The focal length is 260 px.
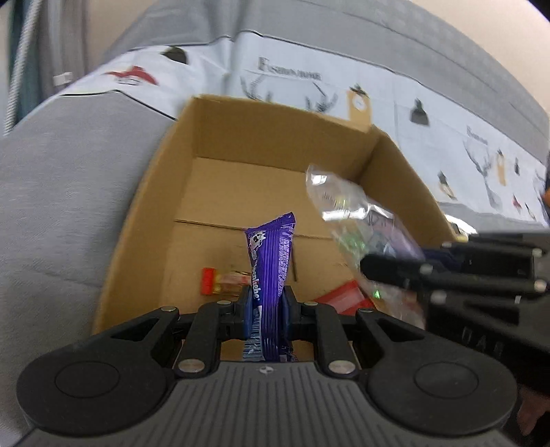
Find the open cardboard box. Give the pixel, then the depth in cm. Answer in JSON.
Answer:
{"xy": [241, 131], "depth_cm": 33.0}

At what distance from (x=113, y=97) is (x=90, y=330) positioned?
0.221 m

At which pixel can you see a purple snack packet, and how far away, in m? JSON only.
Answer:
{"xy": [270, 254], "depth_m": 0.148}

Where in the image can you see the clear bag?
[347,213]

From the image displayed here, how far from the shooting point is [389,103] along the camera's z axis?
47.3cm

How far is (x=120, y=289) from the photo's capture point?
12.5 centimetres

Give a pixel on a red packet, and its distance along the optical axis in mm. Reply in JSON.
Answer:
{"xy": [344, 299], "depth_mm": 238}

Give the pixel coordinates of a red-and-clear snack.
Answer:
(220,280)

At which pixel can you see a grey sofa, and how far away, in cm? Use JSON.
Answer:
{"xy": [58, 193], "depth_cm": 11.6}

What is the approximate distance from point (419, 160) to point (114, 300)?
588 mm

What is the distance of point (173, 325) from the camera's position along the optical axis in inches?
3.35

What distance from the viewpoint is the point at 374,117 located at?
0.469 m

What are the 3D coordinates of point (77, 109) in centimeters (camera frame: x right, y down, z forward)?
(-17.8, -11.1, 16.5)

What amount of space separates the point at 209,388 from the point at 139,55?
461mm

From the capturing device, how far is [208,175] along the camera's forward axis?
33.6 cm

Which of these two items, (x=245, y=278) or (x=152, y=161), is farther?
(x=245, y=278)

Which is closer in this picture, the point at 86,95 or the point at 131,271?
the point at 131,271

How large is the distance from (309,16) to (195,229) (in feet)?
1.651

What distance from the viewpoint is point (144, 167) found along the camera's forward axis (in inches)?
7.17

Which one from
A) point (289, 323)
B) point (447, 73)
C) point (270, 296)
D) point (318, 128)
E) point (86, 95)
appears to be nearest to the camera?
point (289, 323)

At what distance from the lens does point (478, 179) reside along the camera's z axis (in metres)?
0.532

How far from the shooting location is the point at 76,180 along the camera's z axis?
0.422 ft

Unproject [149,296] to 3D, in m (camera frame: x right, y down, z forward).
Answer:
(-0.094, 0.051, 0.178)
